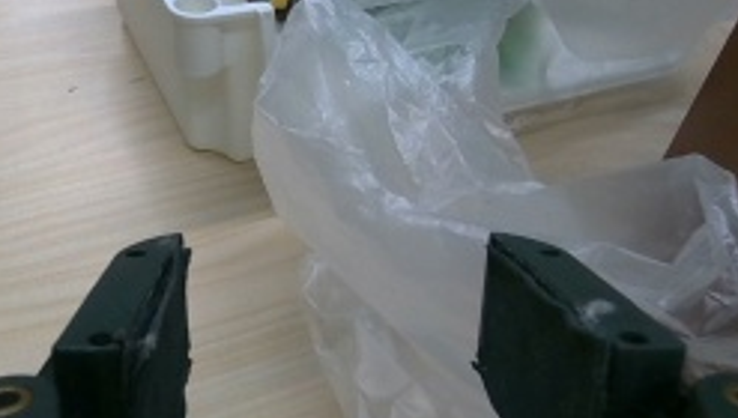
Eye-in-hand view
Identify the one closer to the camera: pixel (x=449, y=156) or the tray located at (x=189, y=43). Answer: pixel (x=449, y=156)
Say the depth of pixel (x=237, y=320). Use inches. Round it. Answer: ~9 in
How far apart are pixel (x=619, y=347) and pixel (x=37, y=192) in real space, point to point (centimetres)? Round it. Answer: ~25 cm
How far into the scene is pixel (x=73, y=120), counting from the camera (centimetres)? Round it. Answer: ~30 cm
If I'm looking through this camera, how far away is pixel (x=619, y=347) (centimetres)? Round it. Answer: ~7 cm
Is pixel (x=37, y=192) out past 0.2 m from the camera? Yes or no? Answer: yes
